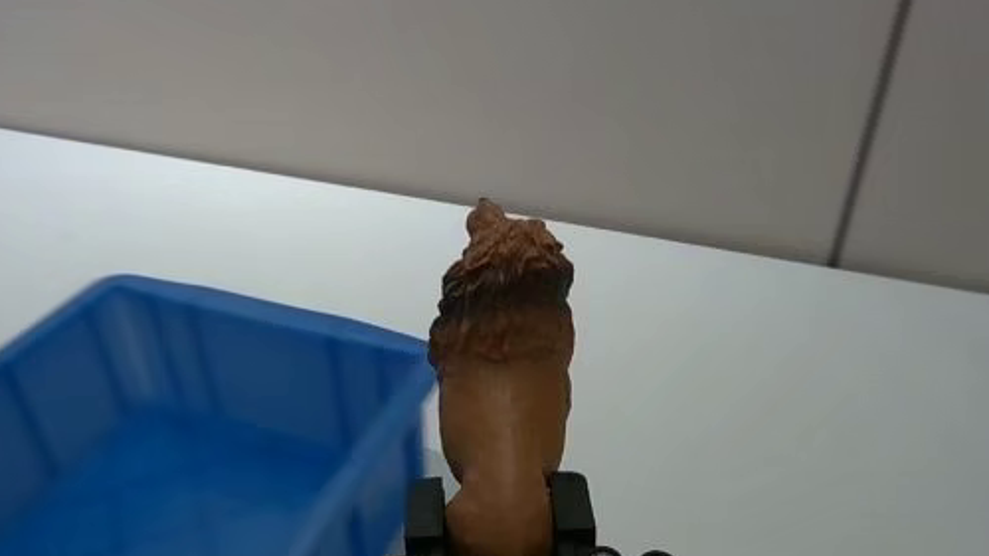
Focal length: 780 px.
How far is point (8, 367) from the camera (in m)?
0.32
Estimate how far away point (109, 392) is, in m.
0.37
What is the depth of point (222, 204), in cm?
56.0
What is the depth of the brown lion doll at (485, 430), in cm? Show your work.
True size ≈ 2.8 cm
Edges: (440, 430), (566, 430)
Size in pixels = 566 − 440 = 126 px
Distance from the camera = focal length × true size ÷ size in pixels = 780 × 2.8 ÷ 126 = 17.3 cm
